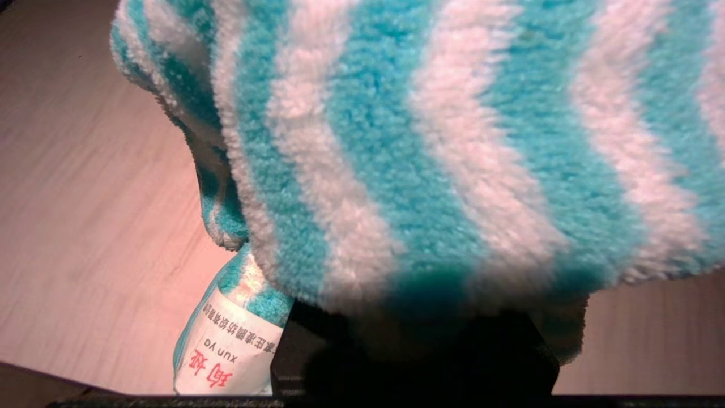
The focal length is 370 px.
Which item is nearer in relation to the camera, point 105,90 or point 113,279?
point 113,279

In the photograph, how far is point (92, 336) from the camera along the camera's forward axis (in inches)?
11.86

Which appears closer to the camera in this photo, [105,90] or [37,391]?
[37,391]

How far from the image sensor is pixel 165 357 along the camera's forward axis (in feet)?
0.98

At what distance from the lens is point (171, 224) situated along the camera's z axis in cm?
35.0

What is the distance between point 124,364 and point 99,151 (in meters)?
0.22

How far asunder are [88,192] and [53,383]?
6.76 inches

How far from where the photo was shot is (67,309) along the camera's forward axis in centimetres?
31.0

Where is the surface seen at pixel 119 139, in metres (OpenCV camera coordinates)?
(-0.263, -0.072, 0.392)

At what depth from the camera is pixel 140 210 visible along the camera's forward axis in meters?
0.35

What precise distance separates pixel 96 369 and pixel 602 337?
42.6 cm

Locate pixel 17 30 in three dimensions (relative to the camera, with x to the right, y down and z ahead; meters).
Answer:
(-0.437, -0.222, 0.461)

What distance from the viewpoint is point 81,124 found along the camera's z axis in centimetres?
39.8

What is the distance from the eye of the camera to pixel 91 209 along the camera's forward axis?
353mm

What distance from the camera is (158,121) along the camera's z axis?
40.6cm

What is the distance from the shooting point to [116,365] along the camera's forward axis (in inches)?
11.52

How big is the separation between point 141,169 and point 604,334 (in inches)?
18.57

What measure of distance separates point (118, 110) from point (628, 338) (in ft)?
1.86

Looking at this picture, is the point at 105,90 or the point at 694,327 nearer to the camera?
the point at 694,327

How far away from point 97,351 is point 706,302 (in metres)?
0.54

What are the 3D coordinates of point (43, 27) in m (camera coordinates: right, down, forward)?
(-0.409, -0.230, 0.466)
